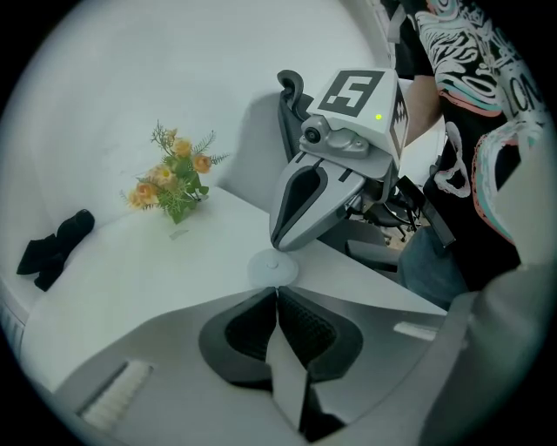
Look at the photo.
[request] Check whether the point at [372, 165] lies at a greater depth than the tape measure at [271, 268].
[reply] No.
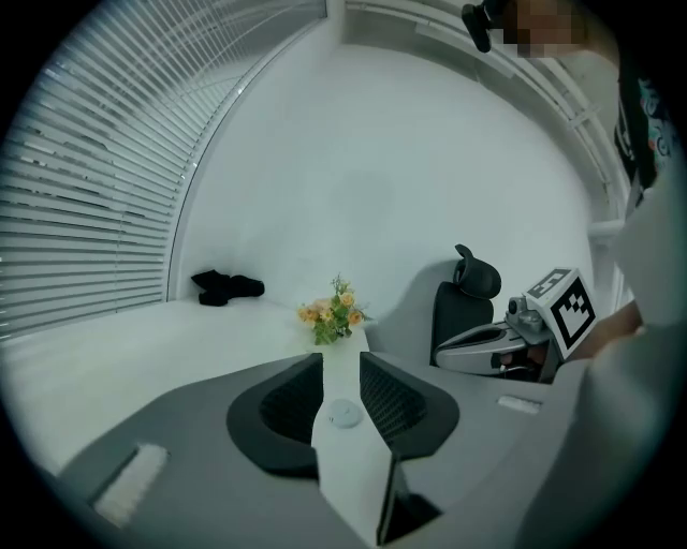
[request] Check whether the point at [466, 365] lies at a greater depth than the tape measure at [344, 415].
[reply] No.
